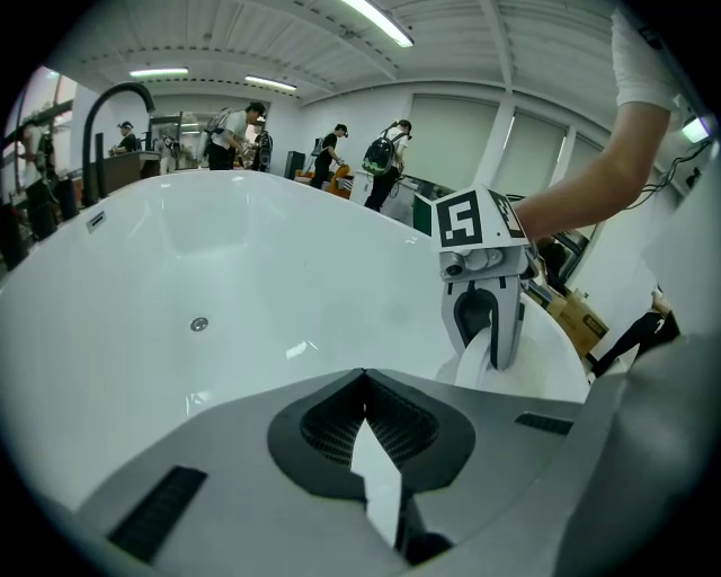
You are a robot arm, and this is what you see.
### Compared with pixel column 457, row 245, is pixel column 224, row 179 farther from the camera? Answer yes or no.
Yes.

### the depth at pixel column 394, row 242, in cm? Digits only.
36.2

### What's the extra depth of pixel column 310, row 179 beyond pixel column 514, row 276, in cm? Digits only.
335.6

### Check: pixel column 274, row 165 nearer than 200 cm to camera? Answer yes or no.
No.

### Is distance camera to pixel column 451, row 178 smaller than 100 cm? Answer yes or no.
No.

